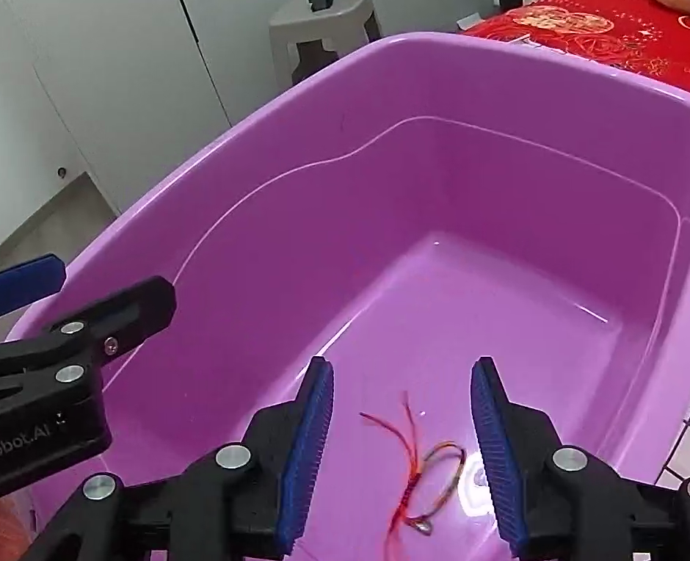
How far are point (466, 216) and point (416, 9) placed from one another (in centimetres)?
179.4

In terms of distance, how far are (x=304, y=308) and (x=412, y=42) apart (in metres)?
0.212

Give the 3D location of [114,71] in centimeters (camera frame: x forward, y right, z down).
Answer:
(118.4, -75.1, -64.3)

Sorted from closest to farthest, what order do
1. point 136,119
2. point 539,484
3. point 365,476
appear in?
1. point 539,484
2. point 365,476
3. point 136,119

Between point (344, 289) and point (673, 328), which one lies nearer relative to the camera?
point (673, 328)

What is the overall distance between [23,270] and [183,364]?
0.132m

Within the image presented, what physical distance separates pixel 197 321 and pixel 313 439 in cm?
19.6

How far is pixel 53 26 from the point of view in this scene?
0.974 metres

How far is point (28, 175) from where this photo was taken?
1.621 meters

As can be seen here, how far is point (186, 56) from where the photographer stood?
1303 mm

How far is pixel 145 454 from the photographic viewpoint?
0.262 meters

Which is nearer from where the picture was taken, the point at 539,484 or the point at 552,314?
the point at 539,484

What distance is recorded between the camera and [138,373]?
0.252m

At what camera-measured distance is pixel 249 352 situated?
12.45 inches

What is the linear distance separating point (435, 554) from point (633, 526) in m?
0.223

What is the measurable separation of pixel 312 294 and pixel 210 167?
134 mm

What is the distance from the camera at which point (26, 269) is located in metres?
0.167

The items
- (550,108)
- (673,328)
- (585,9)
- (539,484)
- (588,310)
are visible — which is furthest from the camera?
(585,9)

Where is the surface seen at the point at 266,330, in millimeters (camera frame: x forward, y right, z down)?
(320, -57, 35)

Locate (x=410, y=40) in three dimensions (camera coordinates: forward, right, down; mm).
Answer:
(286, 43, -171)

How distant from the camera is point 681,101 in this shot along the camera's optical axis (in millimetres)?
178

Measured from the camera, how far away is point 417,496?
0.885ft

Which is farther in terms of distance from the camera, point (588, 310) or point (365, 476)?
point (588, 310)
